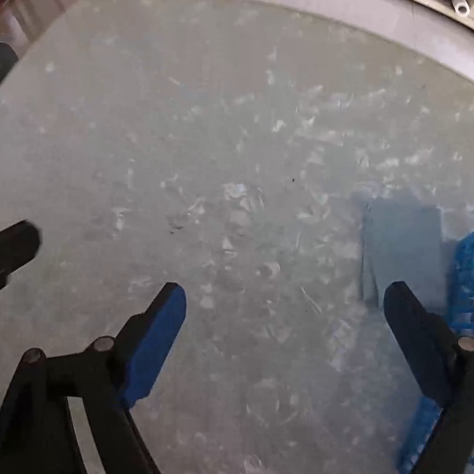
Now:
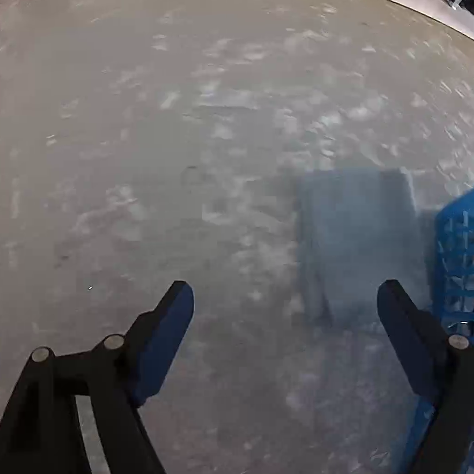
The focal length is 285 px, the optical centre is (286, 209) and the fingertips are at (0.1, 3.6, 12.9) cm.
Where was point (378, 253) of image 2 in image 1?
[408, 265]
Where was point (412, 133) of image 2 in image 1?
[448, 180]
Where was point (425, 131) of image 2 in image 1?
[459, 180]
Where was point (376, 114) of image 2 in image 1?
[424, 163]
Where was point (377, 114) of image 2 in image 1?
[424, 163]
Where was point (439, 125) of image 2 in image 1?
[470, 177]
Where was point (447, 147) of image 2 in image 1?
out of view
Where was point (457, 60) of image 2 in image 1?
out of view
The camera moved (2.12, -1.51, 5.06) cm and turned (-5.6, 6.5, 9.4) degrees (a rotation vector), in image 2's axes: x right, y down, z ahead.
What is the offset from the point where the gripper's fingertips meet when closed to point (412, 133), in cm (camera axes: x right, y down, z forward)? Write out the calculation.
Match in image 1: (448, 180)
Lens distortion: too large to triangulate
Depth: about 13.6 cm
Right of the camera: about 6.6 cm
Down from the camera: about -4.0 cm
From the fingertips = (right, down, depth) - fingertips = (6.6, -4.0, 13.6) - (0.1, 3.6, 12.9) = (6.5, -7.6, 0.7) cm
Between the fingers? no
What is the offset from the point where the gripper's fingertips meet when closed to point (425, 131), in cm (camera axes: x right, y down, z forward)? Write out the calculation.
Match in image 1: (459, 180)
Lens distortion: too large to triangulate
Depth: about 13.8 cm
Right of the camera: about 7.6 cm
Down from the camera: about -4.2 cm
From the fingertips = (right, down, depth) - fingertips = (7.6, -4.2, 13.8) - (0.1, 3.6, 12.9) = (7.5, -7.8, 0.9) cm
Between the fingers? no
